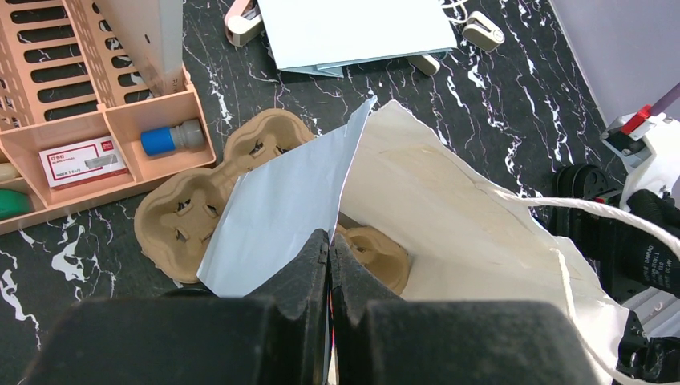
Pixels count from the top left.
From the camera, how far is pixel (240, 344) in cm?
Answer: Roughly 3.1 cm from the viewpoint.
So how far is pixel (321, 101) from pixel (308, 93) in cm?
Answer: Looks like 2.0 cm.
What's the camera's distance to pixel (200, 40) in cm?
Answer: I'd estimate 43.9 cm.
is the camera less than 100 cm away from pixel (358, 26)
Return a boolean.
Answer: true
